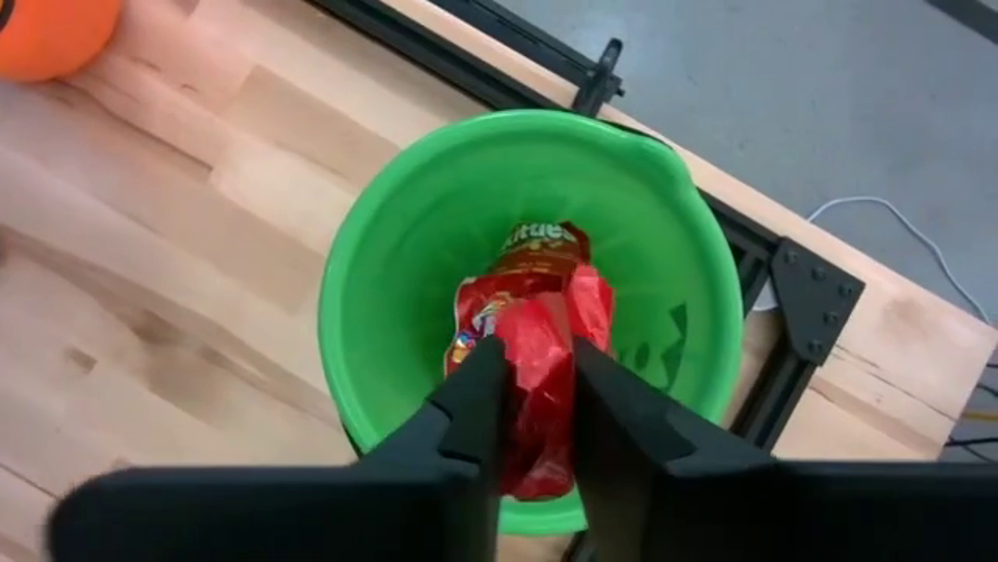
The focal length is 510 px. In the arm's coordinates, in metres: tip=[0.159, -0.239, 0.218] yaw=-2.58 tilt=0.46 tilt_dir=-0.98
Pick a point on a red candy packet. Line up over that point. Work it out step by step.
Red candy packet: at (538, 367)
Going straight down, the gripper lands at: (545, 363)
Gap right in the picture: about -0.002 m
Gap up in the picture: about 0.000 m
Picture right, in the arm's axes = (cos(yaw), sin(yaw)) = (cos(-2.58), sin(-2.58)) = (-0.846, -0.533)
Picture up, in the arm's axes = (-sin(yaw), cos(yaw)) = (0.533, -0.846)
Move = gap right * picture right + gap up * picture up = -0.002 * (-0.846, -0.533) + 0.000 * (0.533, -0.846) = (0.002, 0.001) m
Target = tip + move = (0.159, -0.239) + (0.002, 0.001) = (0.161, -0.238) m
Length of the move = sqrt(0.002^2 + 0.001^2) = 0.002 m
Lined up before the move (within 0.02 m)? 0.002 < 0.02, so yes
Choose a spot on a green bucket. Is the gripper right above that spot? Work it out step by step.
Green bucket: at (376, 234)
Going straight down, the gripper lands at: (545, 363)
Gap right in the picture: about -0.063 m
Gap up in the picture: about 0.045 m
Picture right, in the arm's axes = (cos(yaw), sin(yaw)) = (cos(-2.58), sin(-2.58)) = (-0.846, -0.533)
Picture up, in the arm's axes = (-sin(yaw), cos(yaw)) = (0.533, -0.846)
Move = gap right * picture right + gap up * picture up = -0.063 * (-0.846, -0.533) + 0.045 * (0.533, -0.846) = (0.077, -0.004) m
Target = tip + move = (0.159, -0.239) + (0.077, -0.004) = (0.236, -0.243) m
Length of the move = sqrt(0.077^2 + (-0.004)^2) = 0.077 m
Lined up (within 0.02 m)? 0.077 >= 0.02, so no
